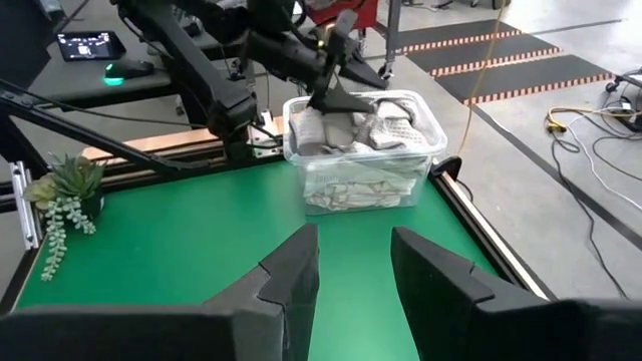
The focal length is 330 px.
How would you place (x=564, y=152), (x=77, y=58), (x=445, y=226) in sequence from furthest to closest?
1. (x=564, y=152)
2. (x=77, y=58)
3. (x=445, y=226)

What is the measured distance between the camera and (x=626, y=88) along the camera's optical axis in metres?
2.54

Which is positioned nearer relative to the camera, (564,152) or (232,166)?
(232,166)

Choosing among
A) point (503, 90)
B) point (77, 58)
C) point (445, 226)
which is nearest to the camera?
point (445, 226)

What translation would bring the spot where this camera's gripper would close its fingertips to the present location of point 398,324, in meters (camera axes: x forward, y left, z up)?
(0.345, -0.094, -0.181)

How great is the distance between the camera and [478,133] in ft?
7.42

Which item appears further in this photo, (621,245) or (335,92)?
(621,245)

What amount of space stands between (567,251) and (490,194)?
457mm

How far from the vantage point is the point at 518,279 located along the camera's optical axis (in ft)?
1.55

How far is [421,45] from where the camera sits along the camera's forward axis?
341.6 cm

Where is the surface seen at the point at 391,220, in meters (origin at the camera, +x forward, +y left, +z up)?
(0.589, -0.121, -0.068)

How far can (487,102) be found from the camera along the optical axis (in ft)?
8.41

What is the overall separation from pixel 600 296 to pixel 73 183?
1.88 metres

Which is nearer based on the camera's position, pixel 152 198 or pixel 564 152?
pixel 152 198

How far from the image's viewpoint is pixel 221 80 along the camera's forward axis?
1.999 feet

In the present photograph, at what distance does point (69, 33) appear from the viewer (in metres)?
0.94

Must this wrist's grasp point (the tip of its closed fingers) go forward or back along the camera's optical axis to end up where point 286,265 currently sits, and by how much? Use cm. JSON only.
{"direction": "back", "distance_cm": 3.5}

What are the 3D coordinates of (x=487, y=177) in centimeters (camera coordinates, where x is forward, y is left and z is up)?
(193.8, -97.4, 2.8)

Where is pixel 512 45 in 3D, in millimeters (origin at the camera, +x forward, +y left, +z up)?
(3354, -1956, 1432)

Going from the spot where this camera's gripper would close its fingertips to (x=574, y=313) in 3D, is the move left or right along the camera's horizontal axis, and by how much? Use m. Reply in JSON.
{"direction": "right", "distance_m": 0.019}

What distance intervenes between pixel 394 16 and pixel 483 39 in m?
1.42

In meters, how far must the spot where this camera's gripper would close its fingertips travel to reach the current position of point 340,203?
0.47

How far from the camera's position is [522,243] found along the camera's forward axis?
5.222 feet

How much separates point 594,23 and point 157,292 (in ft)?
16.71

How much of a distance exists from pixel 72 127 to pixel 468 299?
674mm

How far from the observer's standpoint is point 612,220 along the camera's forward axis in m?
1.68

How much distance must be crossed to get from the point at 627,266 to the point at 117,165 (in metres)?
2.04
